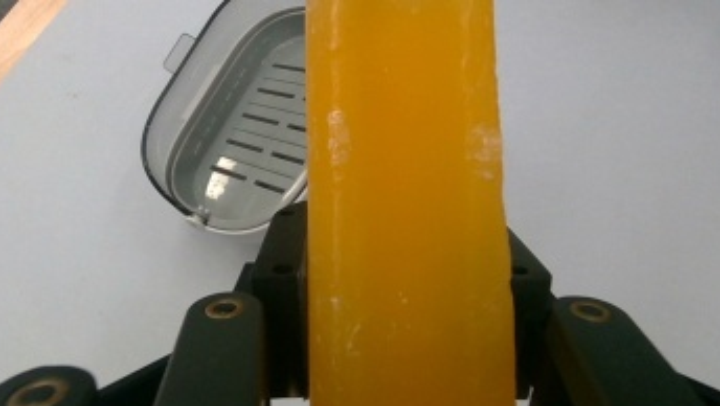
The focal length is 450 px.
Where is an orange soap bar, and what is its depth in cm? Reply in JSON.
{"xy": [409, 252], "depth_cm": 7.4}
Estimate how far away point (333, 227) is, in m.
0.075
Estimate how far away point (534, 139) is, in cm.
24.3
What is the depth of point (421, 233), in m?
0.075
